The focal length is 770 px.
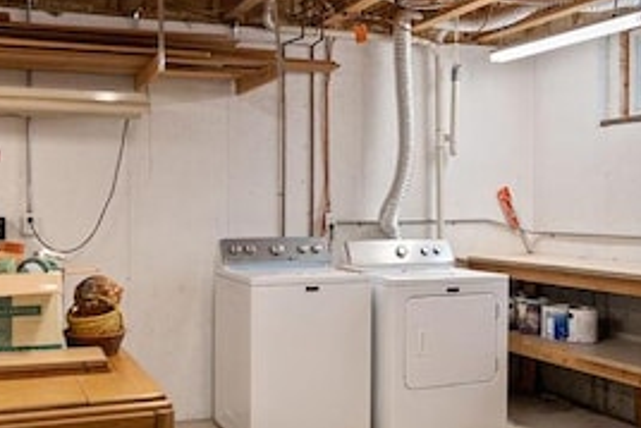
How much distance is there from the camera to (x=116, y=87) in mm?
4440

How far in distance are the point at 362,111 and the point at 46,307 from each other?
10.3 ft

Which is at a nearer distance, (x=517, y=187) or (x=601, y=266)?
(x=601, y=266)

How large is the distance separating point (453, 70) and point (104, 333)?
3579 millimetres

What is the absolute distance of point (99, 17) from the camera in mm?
4448

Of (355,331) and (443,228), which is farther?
(443,228)

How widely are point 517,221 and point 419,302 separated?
1753mm

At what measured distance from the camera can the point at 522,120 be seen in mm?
5659

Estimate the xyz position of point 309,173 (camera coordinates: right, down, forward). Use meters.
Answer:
(-0.08, -0.25, 4.93)

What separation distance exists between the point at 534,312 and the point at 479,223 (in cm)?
82

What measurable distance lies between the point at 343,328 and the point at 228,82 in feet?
5.55

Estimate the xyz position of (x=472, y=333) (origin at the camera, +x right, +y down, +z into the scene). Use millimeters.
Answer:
(821, 659, 4256)

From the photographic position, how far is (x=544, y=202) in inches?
218

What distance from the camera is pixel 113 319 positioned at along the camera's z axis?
249 cm

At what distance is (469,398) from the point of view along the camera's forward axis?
424 centimetres

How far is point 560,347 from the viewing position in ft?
14.7

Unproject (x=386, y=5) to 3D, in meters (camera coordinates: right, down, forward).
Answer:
(0.39, -1.28, 4.87)

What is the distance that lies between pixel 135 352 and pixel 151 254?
23.2 inches

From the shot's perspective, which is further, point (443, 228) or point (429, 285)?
point (443, 228)

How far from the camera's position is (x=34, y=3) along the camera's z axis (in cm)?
431

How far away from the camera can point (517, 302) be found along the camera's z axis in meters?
5.06
